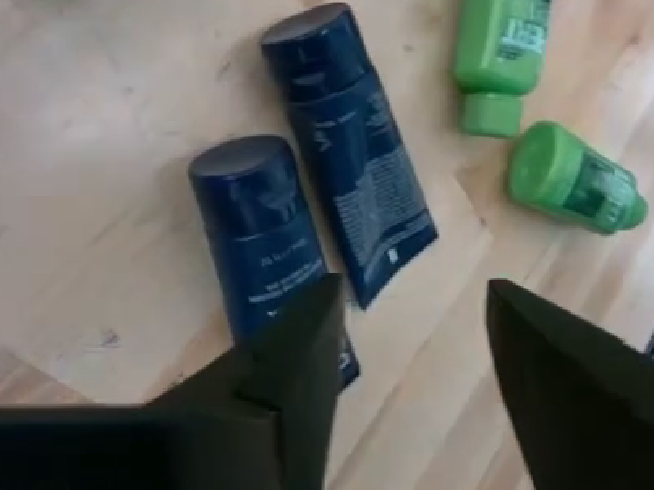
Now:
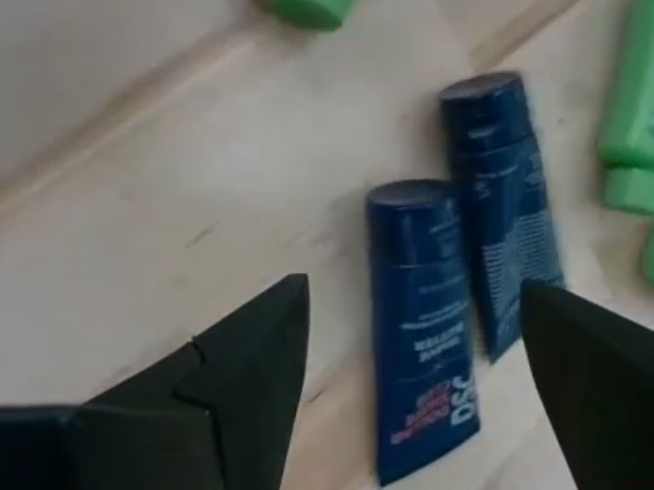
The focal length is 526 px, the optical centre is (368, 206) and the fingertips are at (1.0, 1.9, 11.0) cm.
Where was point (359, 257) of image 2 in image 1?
[196, 230]
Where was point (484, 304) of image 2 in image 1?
[347, 254]
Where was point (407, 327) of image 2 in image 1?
[256, 300]
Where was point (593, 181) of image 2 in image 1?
[449, 108]
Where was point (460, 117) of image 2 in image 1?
[285, 64]
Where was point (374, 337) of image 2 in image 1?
[227, 313]
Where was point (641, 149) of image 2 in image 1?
[494, 72]
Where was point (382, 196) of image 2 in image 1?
[206, 166]
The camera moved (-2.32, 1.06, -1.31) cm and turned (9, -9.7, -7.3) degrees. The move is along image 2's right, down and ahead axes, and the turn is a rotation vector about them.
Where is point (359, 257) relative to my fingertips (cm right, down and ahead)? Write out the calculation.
Match in image 1: (196, 230)
Lens distortion: small
Corrected for the turn = (196, 230) rotated by (-9, 9.7, 7.3) degrees = (281, 295)
Shift in x = 281 - 359 = -78 px
Pixels from centre = 281 - 368 = -87 px
Depth = (focal length * move right - pixels from centre * move ahead) / shift = (526 * (-2.32) - (-87) * (-1.31)) / (-78) = (-1220.32 - 113.97) / (-78) = -1334.29 / (-78) = 17.1 cm
Right of the camera = (x - centre x) * depth / focal length = (359 - 368) * 17.1 / 526 = -0.3 cm
Down from the camera = (y - centre y) * depth / focal length = (257 - 206) * 17.1 / 526 = 1.7 cm
From the fingertips = (right, down, depth) - fingertips = (-0.3, 1.7, 17.1) - (1.0, 1.9, 11.0) = (-1.3, -0.2, 6.1) cm
If I closed now, would that point be between the fingertips? no
